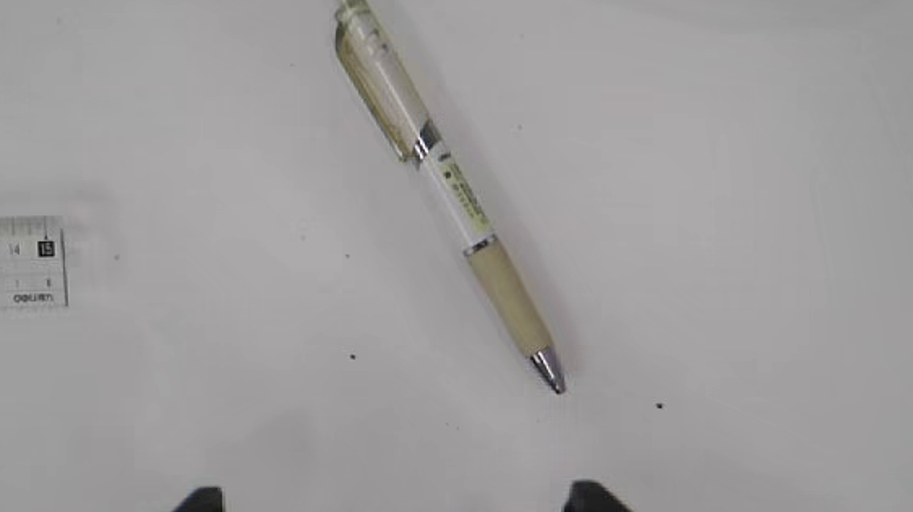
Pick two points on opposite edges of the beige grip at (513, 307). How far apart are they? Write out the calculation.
Real size ≈ 3.7 cm
Edge pixels: (483, 248), (537, 352)
Size in the image = sqrt((537 - 483)^2 + (352 - 248)^2) = 117 px
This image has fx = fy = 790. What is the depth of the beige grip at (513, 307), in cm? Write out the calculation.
Depth = focal length * real size / size in the image = 790 * 3.7 / 117 = 25.0 cm
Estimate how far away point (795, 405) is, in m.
0.26
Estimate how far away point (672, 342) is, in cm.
25.8
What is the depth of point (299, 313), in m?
0.26
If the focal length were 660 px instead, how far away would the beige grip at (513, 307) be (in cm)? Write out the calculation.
Depth = focal length * real size / size in the image = 660 * 3.7 / 117 = 20.9 cm
